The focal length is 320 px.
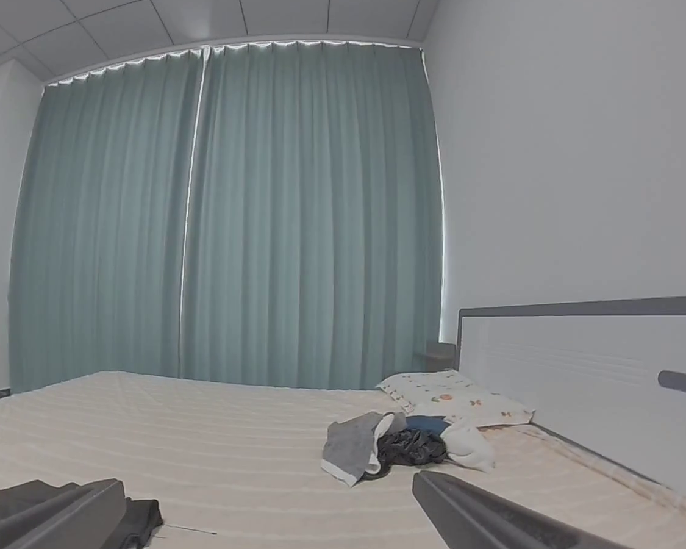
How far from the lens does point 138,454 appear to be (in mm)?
592

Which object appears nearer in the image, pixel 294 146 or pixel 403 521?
pixel 403 521

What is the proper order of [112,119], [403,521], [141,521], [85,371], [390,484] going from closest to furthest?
1. [141,521]
2. [403,521]
3. [390,484]
4. [85,371]
5. [112,119]

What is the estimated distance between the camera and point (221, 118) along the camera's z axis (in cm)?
207.8

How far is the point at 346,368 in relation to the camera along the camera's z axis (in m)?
1.986

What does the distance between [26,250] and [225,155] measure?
5.991 ft

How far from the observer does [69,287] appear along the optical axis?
1773 millimetres

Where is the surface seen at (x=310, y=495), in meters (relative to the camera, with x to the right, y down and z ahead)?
(-0.047, 0.453, 0.559)

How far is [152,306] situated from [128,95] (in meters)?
1.767

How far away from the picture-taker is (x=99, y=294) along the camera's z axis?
1.805 metres

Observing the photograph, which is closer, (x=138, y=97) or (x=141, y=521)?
(x=141, y=521)

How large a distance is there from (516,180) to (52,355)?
3.114 metres

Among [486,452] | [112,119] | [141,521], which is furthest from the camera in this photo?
[112,119]

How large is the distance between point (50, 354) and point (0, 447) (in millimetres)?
1878

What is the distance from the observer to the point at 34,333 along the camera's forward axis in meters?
1.671

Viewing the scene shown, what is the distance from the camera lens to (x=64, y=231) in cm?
182.4

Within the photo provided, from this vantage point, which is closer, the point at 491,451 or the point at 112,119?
the point at 491,451

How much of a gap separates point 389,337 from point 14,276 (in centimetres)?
299.5

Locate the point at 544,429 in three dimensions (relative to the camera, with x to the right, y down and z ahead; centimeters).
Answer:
(74.2, 50.5, 98.7)

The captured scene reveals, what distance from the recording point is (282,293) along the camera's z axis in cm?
198.5

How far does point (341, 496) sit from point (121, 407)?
2.928ft

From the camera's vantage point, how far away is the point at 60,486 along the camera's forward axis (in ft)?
1.209

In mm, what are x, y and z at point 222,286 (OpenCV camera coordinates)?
(-771, 65, 1941)
